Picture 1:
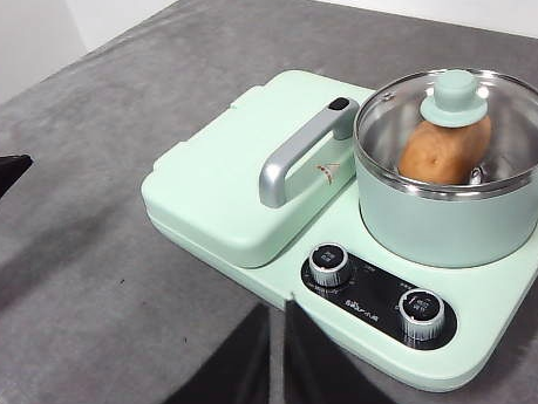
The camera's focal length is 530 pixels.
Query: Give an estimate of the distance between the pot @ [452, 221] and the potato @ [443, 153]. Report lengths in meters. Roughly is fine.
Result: The distance of the pot @ [452, 221] from the potato @ [443, 153] is about 0.06 m.
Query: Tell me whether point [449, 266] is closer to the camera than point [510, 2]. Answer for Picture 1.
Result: Yes.
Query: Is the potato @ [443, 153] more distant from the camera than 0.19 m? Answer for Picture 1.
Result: Yes.
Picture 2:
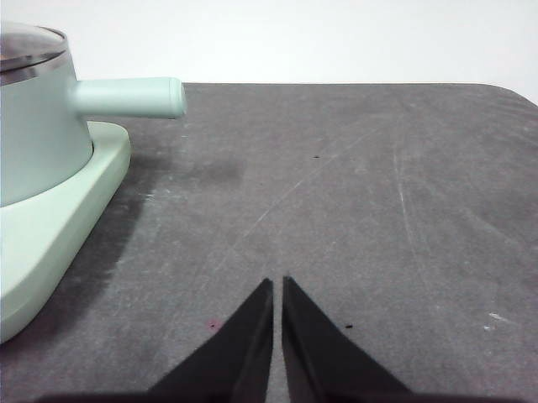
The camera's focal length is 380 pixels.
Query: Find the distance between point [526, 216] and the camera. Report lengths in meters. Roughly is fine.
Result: In camera coordinates, point [526, 216] has a depth of 0.35 m.
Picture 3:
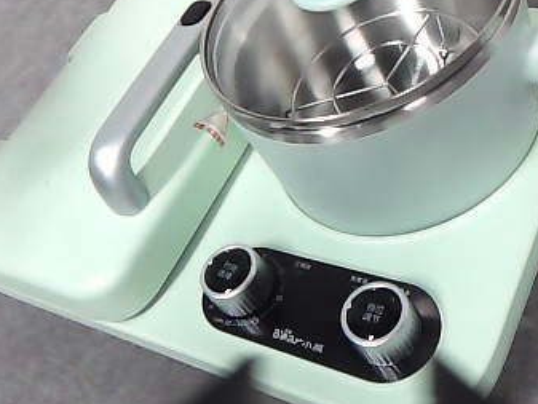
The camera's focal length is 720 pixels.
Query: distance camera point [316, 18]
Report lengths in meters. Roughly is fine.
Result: The distance from the camera to point [316, 18] is 0.35 m.
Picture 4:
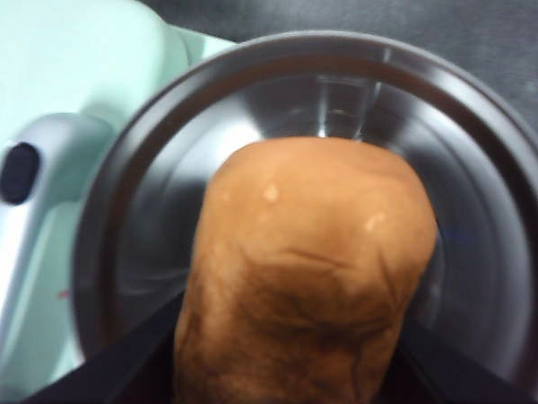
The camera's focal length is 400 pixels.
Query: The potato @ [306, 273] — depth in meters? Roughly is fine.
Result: Measured from the camera, the potato @ [306, 273] is 0.07 m away.
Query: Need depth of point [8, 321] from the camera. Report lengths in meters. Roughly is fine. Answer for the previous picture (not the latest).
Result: In camera coordinates, point [8, 321] has a depth of 0.53 m.
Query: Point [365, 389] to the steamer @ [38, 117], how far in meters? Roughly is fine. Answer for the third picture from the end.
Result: distance from point [365, 389] to the steamer @ [38, 117] is roughly 0.28 m
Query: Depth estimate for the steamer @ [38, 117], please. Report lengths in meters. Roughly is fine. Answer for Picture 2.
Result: The distance between the lens and the steamer @ [38, 117] is 0.26 m.
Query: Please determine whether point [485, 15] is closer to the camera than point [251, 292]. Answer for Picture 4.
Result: No.
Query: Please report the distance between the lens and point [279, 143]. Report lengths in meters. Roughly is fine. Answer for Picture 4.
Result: The distance between the camera and point [279, 143] comes out to 0.08 m.
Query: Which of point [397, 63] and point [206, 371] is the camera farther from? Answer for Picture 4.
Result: Between point [397, 63] and point [206, 371], the more distant from the lens is point [397, 63].
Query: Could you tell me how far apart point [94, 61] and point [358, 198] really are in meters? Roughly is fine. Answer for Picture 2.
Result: Between point [94, 61] and point [358, 198], the distance is 0.55 m.
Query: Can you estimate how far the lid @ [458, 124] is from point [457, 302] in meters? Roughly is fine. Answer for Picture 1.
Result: distance from point [457, 302] to the lid @ [458, 124] is roughly 0.14 m
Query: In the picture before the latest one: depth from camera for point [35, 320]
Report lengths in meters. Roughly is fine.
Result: From the lens, point [35, 320] is about 0.52 m away.
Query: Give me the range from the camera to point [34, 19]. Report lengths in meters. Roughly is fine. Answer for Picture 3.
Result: The camera depth at point [34, 19] is 0.77 m.
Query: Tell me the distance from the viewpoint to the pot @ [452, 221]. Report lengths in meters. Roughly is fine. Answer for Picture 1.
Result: In camera coordinates, the pot @ [452, 221] has a depth of 0.39 m.
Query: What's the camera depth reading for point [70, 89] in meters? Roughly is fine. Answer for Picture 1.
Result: The camera depth at point [70, 89] is 0.88 m.
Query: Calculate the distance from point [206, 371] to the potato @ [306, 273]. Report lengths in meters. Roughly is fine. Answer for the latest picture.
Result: The distance separating point [206, 371] and the potato @ [306, 273] is roughly 0.03 m.
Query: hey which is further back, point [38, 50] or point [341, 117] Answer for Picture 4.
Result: Out of point [38, 50] and point [341, 117], the one further from the camera is point [38, 50].
